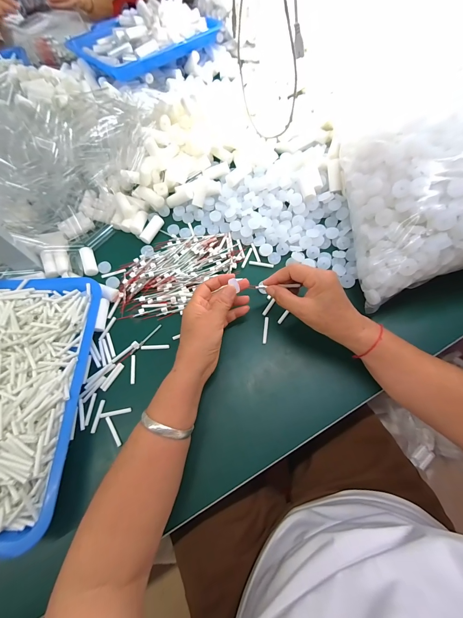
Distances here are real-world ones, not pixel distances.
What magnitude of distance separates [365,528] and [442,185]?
39.8 centimetres

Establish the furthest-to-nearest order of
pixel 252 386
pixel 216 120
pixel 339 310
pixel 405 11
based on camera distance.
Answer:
1. pixel 405 11
2. pixel 216 120
3. pixel 252 386
4. pixel 339 310

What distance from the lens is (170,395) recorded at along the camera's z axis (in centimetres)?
27.8

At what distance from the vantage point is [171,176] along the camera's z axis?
1.581ft

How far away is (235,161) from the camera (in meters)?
0.506

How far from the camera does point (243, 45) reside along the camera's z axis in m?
0.646

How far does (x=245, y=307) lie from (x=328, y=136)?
378mm

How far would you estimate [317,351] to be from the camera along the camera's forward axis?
14.03 inches

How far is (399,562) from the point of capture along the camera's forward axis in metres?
0.226

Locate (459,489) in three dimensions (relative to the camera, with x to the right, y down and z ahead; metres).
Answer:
(0.542, 0.429, 0.607)

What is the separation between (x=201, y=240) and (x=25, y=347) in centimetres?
30.4

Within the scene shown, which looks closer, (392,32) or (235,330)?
(235,330)

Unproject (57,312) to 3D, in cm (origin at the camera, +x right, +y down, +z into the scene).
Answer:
(-26.0, 0.5, 38.1)

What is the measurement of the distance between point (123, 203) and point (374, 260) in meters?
0.413

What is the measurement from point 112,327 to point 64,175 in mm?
292

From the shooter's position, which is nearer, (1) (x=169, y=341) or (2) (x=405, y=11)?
(1) (x=169, y=341)

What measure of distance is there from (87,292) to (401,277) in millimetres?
433

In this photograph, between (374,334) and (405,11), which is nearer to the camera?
(374,334)

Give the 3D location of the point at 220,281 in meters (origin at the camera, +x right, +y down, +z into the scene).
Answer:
(-0.015, -0.036, 0.345)

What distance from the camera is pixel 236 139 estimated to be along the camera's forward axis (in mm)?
511

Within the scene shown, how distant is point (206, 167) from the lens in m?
0.488

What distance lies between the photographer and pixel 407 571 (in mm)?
218

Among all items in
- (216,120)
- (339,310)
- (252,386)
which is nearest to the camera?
(339,310)
